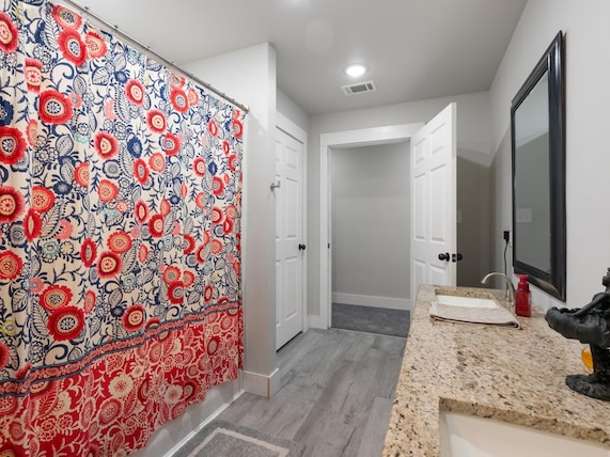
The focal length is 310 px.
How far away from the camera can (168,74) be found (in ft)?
4.84

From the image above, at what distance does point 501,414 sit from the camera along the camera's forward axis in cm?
64

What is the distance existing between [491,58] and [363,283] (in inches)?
116

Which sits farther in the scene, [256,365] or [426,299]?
[256,365]

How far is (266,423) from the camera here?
1.82 meters

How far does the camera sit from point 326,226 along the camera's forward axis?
3.40m

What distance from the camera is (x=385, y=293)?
4.31 metres

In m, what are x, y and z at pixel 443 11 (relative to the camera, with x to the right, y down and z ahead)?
(0.78, -1.23, 1.80)

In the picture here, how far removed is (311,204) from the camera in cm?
345

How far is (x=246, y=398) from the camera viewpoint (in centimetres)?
208

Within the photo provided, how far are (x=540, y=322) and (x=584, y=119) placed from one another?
0.74 metres

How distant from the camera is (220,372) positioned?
187 cm

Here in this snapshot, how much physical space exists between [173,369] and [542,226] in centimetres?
183

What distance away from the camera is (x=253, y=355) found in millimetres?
2146

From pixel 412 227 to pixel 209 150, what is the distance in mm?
2083

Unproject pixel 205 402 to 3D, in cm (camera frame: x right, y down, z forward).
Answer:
(-58, 101, 180)

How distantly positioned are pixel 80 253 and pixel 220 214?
848 mm

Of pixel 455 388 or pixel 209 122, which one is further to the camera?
pixel 209 122

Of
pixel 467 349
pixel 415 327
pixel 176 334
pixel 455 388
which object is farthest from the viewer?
pixel 176 334

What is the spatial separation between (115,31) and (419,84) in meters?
2.33

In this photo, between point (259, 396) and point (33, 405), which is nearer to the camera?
point (33, 405)

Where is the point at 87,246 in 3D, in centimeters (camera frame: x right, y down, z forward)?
(-79, 6, 111)

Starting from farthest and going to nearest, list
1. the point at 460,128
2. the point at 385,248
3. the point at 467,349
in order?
the point at 385,248 > the point at 460,128 > the point at 467,349
